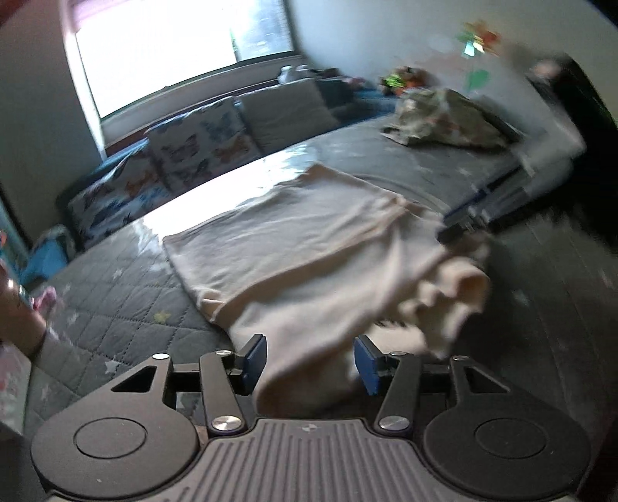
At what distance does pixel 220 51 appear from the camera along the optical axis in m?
2.015

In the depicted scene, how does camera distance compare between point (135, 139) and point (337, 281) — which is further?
point (135, 139)

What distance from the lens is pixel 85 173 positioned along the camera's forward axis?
53.50 inches

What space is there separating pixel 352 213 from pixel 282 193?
122mm

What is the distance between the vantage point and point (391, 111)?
1761 millimetres

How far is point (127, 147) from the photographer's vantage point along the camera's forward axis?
1.570 metres

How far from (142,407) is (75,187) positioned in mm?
1949

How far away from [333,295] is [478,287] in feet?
0.383

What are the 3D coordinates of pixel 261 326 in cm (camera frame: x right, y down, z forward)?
(-3.8, 4.2, 21.2)

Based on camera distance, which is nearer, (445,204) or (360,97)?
(445,204)

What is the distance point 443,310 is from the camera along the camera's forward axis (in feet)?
0.640

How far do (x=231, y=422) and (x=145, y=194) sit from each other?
66.41 inches

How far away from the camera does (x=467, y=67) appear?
1.224m

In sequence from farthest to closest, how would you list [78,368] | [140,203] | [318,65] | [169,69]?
1. [318,65]
2. [169,69]
3. [140,203]
4. [78,368]

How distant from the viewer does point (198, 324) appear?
0.836 ft

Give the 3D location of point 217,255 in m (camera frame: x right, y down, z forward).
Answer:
(-0.114, -0.020, 0.335)

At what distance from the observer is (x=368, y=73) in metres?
1.918

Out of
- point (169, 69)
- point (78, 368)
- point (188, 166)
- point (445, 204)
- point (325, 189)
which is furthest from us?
point (169, 69)

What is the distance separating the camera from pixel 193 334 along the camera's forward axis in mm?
247

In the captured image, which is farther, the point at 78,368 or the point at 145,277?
the point at 145,277

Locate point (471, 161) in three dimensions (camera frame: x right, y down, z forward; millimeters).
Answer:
(280, -191, 420)

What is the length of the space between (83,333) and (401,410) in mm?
379

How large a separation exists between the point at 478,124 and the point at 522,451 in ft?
2.044
